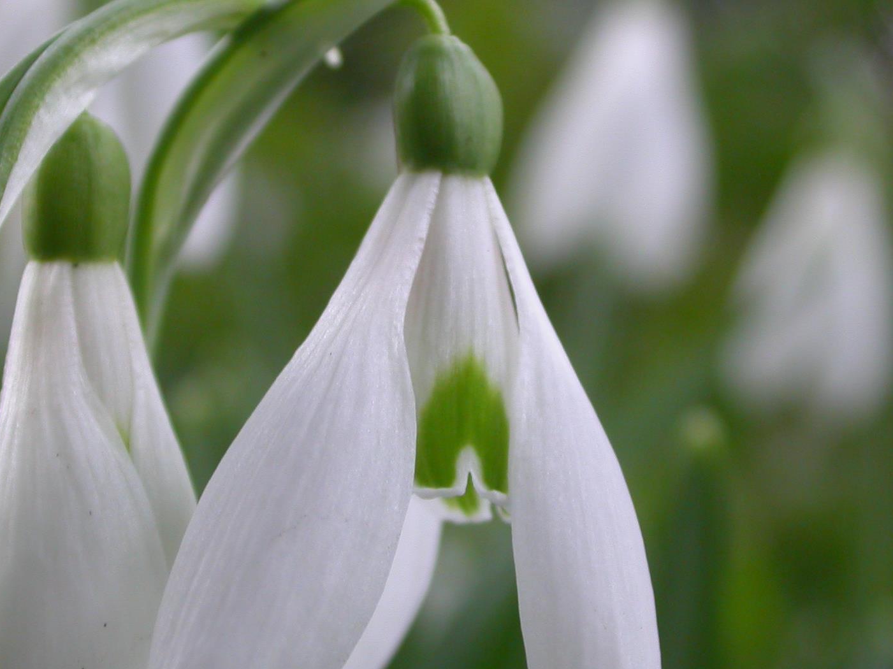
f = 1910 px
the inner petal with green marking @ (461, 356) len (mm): 13
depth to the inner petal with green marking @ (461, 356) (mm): 71
